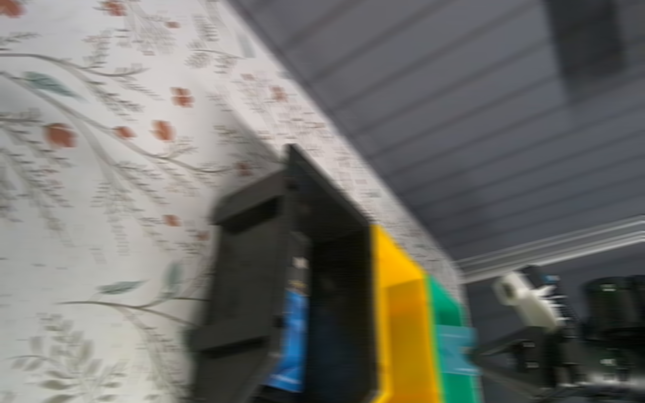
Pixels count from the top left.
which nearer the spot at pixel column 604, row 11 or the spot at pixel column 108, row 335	the spot at pixel column 108, row 335
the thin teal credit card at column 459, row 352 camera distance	442 millimetres
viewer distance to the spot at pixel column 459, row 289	822 millimetres
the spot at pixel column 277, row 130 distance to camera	416 millimetres
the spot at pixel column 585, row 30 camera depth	475 millimetres
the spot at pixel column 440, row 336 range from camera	443 millimetres
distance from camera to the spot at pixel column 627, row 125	579 millimetres
